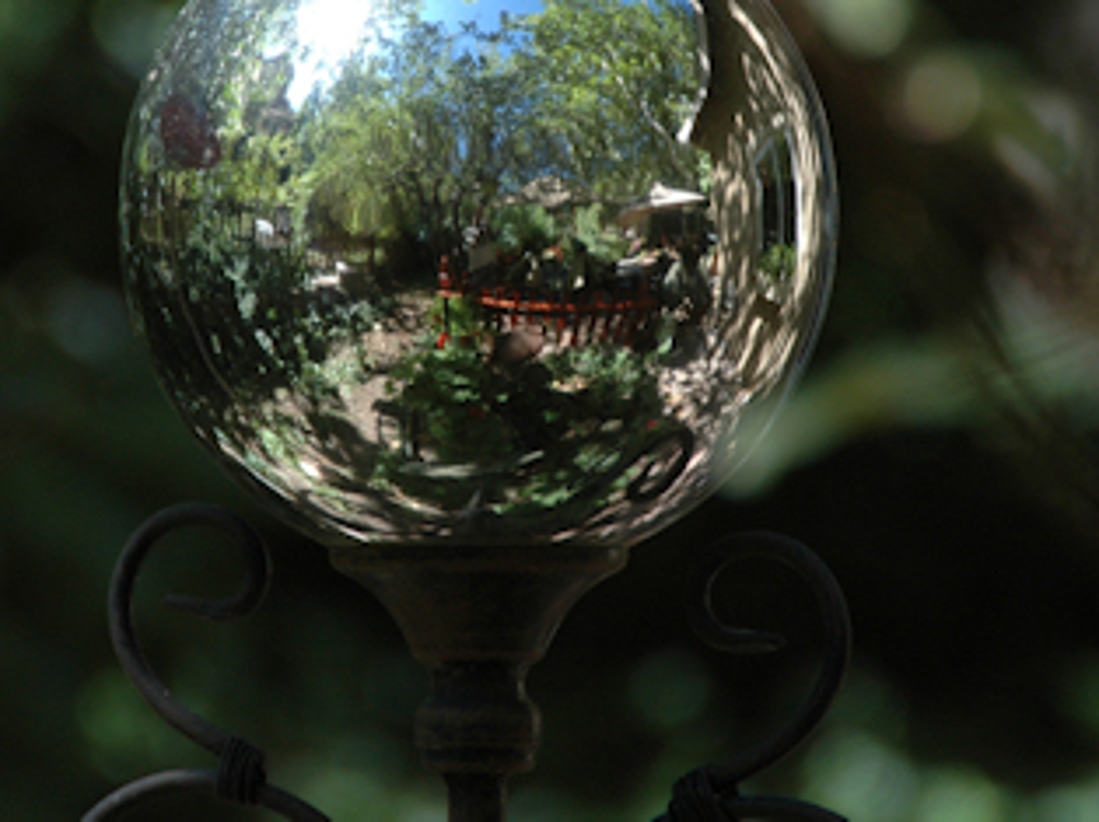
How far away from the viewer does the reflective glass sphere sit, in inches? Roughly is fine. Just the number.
29

